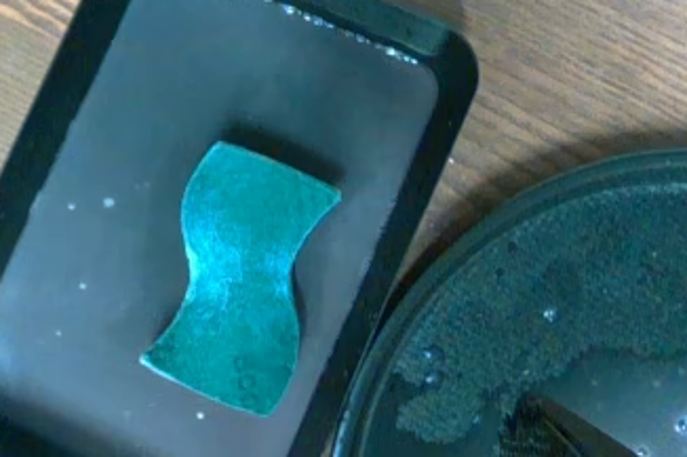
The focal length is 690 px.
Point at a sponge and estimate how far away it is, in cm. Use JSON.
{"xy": [253, 205], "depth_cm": 32.5}
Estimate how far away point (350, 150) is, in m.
0.356
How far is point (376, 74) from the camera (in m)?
0.359
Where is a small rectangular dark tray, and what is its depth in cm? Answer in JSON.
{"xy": [226, 47], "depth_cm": 36.1}
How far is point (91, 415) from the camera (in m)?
0.346
